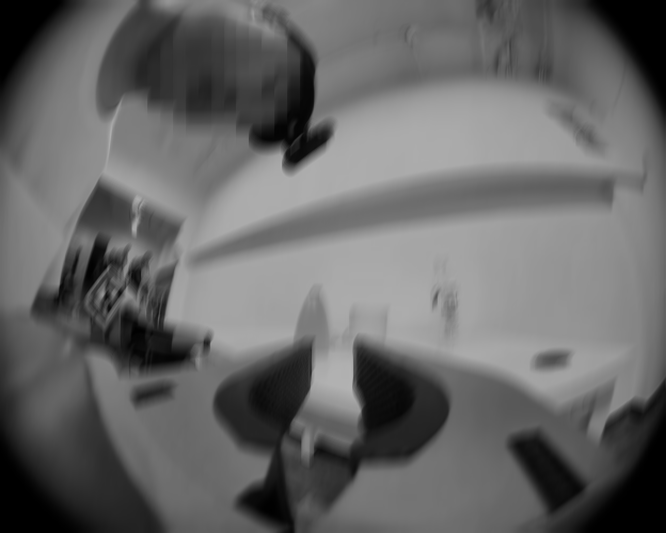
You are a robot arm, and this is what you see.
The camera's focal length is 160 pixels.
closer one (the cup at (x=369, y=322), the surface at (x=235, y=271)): The cup at (x=369, y=322).
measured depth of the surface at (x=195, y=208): 102.2 inches.
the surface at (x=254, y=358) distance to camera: 2.9 inches.
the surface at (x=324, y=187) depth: 39.1 inches.
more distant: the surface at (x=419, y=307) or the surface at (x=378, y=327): The surface at (x=419, y=307).
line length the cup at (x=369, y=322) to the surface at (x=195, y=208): 154.1 inches.
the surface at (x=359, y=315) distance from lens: 11.5 inches.
